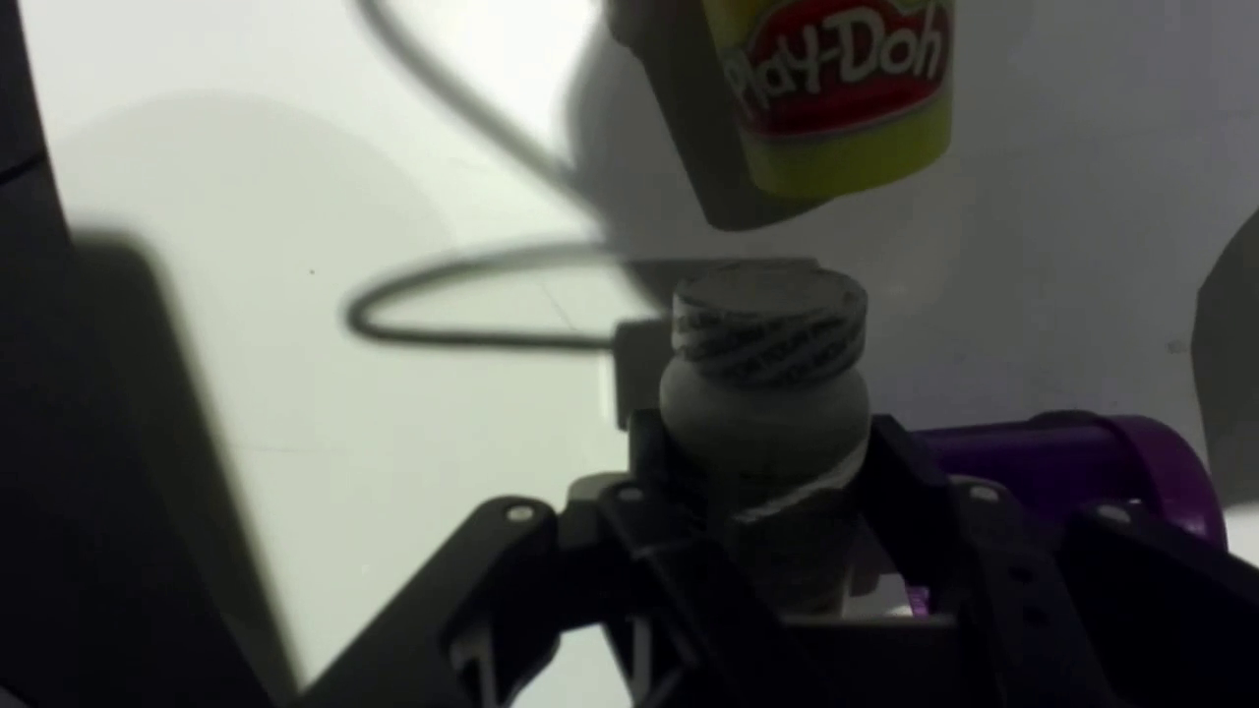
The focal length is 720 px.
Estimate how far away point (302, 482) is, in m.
0.224
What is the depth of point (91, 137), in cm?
18.1
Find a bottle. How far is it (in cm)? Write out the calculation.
Location: (762, 386)
Opposite edges: (669, 436), (868, 436)
Apparent span = 868 − 669 = 199 px
Physical span ≈ 4.0 cm
Distance from the camera = focal length × physical span / apparent span = 720 × 4.0 / 199 = 14.5 cm
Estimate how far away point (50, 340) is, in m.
0.210
